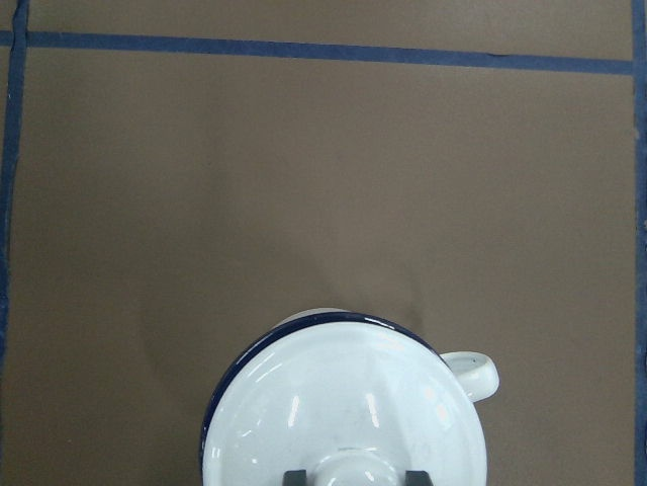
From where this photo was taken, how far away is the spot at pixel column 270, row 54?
Roughly 29.3 centimeters.
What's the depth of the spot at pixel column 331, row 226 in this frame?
Roughly 29.2 centimeters.
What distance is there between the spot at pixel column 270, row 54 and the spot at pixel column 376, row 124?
Roughly 7.9 centimeters.
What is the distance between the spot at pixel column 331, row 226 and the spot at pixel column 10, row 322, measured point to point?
Roughly 20.2 centimeters.
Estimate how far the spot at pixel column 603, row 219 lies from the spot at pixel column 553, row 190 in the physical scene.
Roughly 3.7 centimeters.
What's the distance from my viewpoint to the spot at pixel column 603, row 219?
Roughly 30.1 centimeters.
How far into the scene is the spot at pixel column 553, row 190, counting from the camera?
Roughly 30.0 centimeters.
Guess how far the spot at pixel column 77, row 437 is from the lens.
Roughly 28.0 centimeters.
